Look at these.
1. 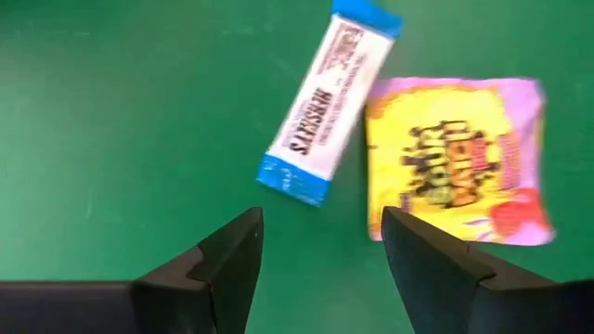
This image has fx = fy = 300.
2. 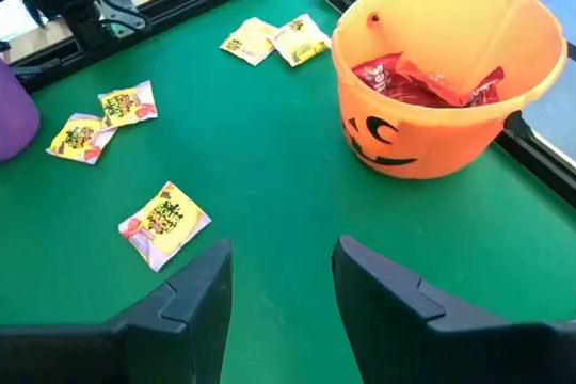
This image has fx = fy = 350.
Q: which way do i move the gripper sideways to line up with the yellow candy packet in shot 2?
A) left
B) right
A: A)
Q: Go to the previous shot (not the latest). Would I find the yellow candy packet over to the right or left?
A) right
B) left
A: A)
